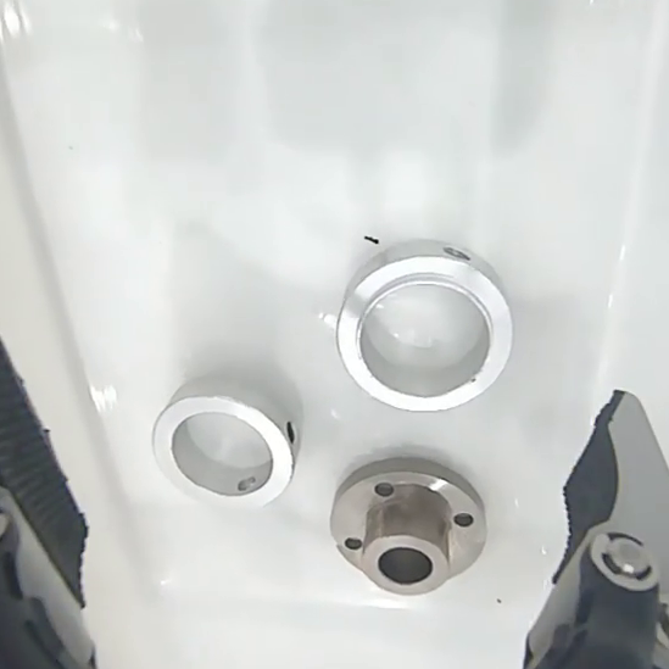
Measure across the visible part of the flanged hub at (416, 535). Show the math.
Physical span: about 4.7 cm
Opposite edges: (372, 464), (445, 582)
Span in pixels = sqrt((445 - 372)^2 + (582 - 464)^2) = 139 px
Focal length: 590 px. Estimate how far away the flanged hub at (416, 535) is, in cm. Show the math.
Distance = focal length * physical span / span in pixels = 590 * 4.7 / 139 = 19.9 cm
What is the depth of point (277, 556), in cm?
24.0
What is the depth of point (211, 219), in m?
0.17
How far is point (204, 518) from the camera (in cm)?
23.6
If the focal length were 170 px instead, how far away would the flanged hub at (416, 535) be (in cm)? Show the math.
Distance = focal length * physical span / span in pixels = 170 * 4.7 / 139 = 5.7 cm
